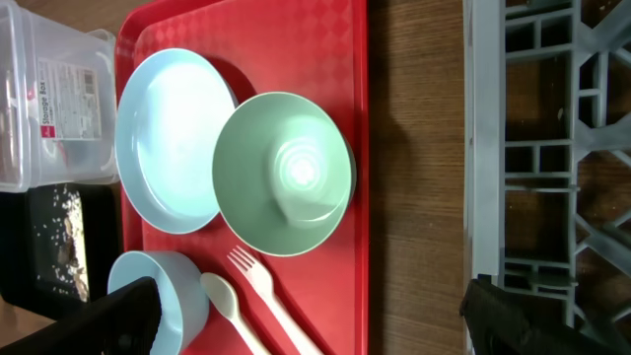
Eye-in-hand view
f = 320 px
1. In this image, is the pale blue plate at pixel (x=178, y=103) less than 20 cm from the tips of the fingers? Write 1 for yes and 0 for no.
0
